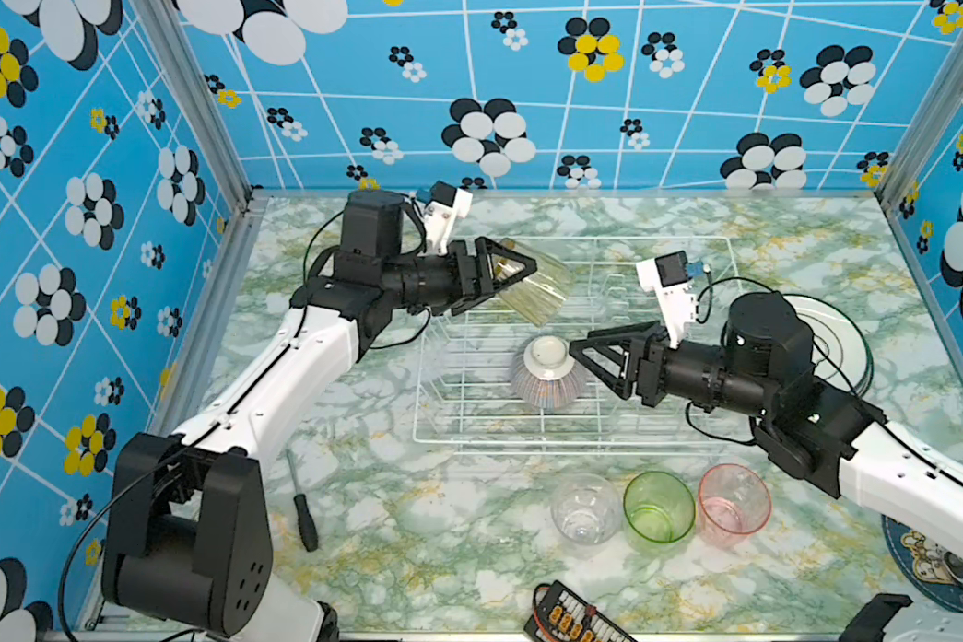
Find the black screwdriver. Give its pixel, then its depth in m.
(303, 517), 0.856 m
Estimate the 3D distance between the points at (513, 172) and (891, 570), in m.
0.819
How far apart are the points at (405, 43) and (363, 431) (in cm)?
58.2
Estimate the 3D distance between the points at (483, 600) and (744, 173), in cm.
83.3
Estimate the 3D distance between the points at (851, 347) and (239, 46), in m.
1.019
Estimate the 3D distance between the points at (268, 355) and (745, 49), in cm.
84.5
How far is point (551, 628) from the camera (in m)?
0.767
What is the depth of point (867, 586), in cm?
81.1
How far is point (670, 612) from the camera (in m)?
0.797
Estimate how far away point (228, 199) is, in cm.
123.9
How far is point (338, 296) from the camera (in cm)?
63.0
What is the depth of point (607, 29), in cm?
102.6
